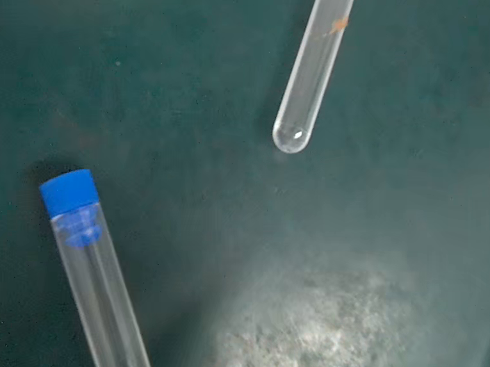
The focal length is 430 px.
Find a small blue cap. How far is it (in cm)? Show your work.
Location: (70, 191)
Edges: (44, 201), (94, 184)
Size in pixels = √((94 − 44)² + (201 − 184)²) = 53 px
True size ≈ 1.5 cm
Depth = focal length × true size / size in pixels = 430 × 1.5 / 53 = 12.2 cm
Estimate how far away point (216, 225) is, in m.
0.15
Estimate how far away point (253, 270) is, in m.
0.15
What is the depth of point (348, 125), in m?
0.17
